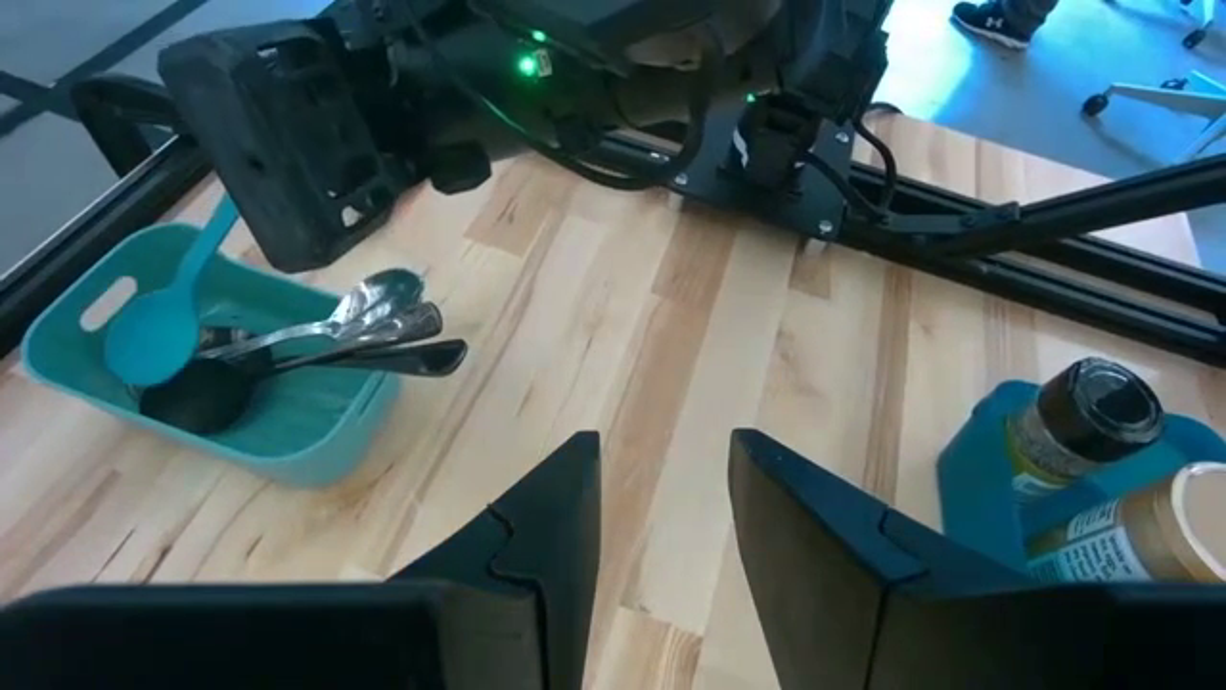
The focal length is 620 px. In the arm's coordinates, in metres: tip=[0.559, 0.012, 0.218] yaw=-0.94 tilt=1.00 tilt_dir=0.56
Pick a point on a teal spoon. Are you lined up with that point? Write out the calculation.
Teal spoon: at (158, 326)
Going straight down, the gripper lands at: (592, 678)
Gap right in the image ≈ -0.216 m
Gap up in the image ≈ 0.137 m
Image right, in the arm's axes = (cos(yaw), sin(yaw)) = (cos(-0.94), sin(-0.94)) = (0.590, -0.808)
Image up, in the arm's axes = (-sin(yaw), cos(yaw)) = (0.808, 0.590)
Move = gap right · image right + gap up · image up = -0.216 · (0.590, -0.808) + 0.137 · (0.808, 0.590) = (-0.017, 0.255) m
New position = tip + move = (0.559, 0.012) + (-0.017, 0.255) = (0.542, 0.267) m
Length of the move = √((-0.017)² + 0.255²) = 0.256 m
Lined up (within 0.02 m)? 0.256 ≥ 0.02, so no
